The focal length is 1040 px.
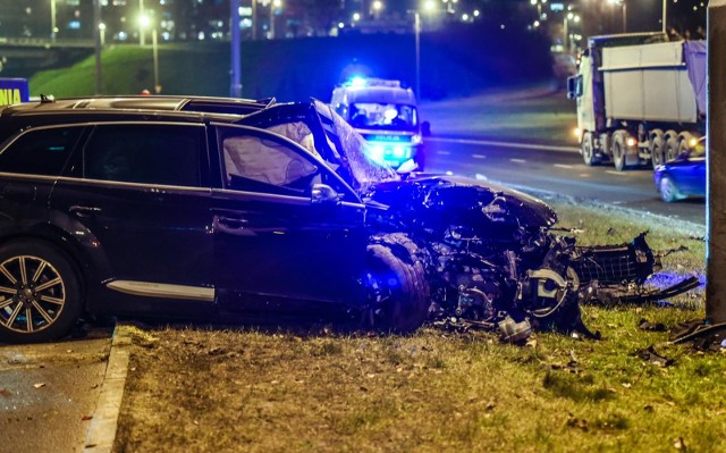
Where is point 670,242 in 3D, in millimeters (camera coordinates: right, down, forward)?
(3953, 204, 13320)

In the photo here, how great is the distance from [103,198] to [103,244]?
1.11 feet

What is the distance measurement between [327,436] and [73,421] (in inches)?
58.2

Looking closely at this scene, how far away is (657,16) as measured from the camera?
157 ft

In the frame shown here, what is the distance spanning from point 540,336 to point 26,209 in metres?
3.90

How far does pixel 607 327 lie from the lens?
8.18 m

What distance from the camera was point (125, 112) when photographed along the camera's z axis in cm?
783

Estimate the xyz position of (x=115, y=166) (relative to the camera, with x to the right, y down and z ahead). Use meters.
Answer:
(-1.83, -0.44, 7.67)

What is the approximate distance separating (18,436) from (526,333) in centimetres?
364

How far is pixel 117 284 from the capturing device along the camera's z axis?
24.7 feet

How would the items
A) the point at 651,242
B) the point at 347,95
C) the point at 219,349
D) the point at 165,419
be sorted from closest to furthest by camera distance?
the point at 165,419 < the point at 219,349 < the point at 651,242 < the point at 347,95

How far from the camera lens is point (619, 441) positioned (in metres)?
5.29

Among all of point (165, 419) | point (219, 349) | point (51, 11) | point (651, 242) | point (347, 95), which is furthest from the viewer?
point (51, 11)

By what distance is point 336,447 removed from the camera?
518cm

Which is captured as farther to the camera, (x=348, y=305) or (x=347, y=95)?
(x=347, y=95)

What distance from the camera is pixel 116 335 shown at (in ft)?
24.1

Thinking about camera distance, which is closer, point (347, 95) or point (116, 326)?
point (116, 326)

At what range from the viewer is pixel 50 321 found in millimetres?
7496

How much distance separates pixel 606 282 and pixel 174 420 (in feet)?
15.4

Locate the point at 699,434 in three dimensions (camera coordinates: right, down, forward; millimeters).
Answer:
(1756, 1084, 5418)

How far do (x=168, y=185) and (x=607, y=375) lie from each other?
133 inches

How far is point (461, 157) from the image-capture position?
3438 centimetres
